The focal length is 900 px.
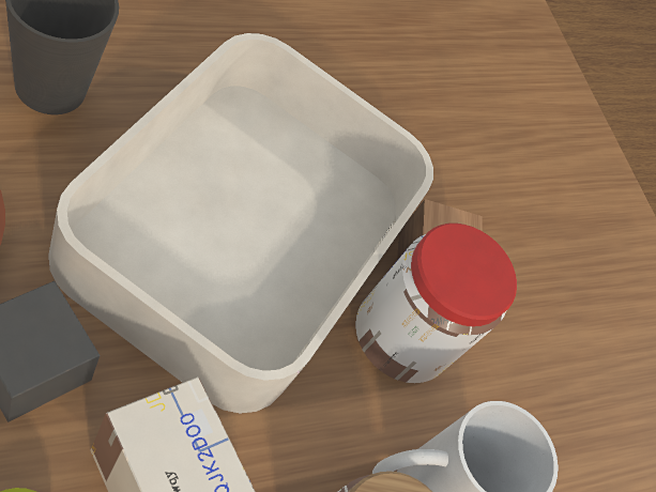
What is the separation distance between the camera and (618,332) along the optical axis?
82.2 cm

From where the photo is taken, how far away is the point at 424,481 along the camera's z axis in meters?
0.623

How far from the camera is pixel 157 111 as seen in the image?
2.248 feet

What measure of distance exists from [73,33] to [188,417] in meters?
0.351

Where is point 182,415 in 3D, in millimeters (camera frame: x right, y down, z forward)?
(-91, 106, 560)

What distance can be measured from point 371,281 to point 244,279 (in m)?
0.113

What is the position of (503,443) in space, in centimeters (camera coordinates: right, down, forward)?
(12.5, 14.1, 64.8)

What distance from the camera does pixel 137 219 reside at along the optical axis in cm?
70.3

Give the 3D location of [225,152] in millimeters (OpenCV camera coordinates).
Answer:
(-88, -80, 767)

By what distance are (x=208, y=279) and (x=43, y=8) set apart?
0.833 ft

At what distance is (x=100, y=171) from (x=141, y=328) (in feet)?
0.393

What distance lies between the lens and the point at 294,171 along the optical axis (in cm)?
78.2

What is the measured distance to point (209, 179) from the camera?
2.450 feet

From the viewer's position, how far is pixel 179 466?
543mm

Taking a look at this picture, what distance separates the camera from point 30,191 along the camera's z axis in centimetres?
68.6

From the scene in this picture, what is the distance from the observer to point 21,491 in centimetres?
53.3
